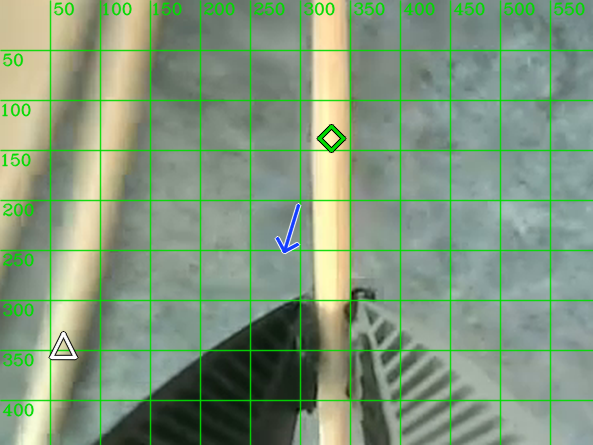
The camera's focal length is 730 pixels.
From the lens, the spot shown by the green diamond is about 0.123 meters away.
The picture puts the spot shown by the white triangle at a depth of 0.152 meters.
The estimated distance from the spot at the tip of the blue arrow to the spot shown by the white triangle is 0.051 meters.
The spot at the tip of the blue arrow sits 0.136 meters from the camera.
